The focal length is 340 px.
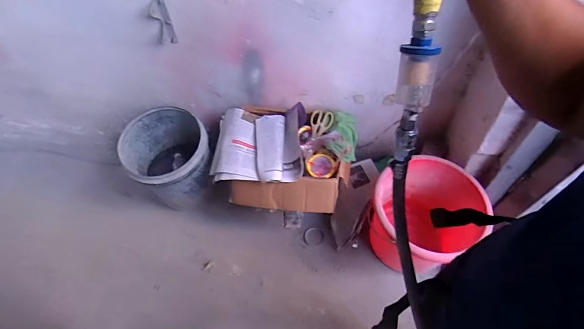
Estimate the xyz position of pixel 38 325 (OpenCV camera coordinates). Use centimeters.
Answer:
(-91.5, 58.1, 124.1)

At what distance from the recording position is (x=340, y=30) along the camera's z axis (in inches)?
42.29

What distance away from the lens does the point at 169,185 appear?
1293 millimetres

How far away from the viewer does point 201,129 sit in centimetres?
131.0

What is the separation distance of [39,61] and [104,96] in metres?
0.247

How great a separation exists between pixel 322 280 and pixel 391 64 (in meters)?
0.853

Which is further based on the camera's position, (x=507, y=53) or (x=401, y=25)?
(x=401, y=25)

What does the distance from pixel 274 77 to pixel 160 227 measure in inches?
31.15

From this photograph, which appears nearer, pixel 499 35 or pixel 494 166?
pixel 499 35

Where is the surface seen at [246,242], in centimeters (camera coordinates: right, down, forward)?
(-18.9, 32.3, 141.3)

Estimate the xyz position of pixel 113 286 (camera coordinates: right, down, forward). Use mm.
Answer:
(-701, 479, 1347)

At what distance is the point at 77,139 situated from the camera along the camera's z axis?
5.800ft

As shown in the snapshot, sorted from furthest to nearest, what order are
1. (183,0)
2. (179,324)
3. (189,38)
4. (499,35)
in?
(179,324)
(189,38)
(183,0)
(499,35)

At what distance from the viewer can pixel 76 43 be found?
123.5 centimetres

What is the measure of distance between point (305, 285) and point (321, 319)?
136mm

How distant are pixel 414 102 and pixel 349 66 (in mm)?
909

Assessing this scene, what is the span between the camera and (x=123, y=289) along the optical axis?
1345 mm

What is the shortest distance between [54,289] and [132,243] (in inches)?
12.10

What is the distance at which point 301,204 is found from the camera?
119.0 cm

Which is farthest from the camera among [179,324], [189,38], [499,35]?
[179,324]

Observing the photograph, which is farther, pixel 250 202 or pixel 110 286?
pixel 110 286

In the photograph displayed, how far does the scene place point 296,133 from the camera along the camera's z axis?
1243 millimetres

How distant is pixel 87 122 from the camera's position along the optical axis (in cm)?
163.4
